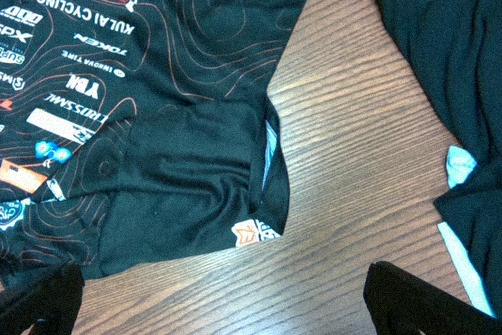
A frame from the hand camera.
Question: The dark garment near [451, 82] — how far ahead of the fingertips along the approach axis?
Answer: Approx. 23.3 cm.

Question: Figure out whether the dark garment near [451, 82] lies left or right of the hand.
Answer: Right.

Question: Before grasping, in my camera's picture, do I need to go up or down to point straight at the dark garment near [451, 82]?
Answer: Up.

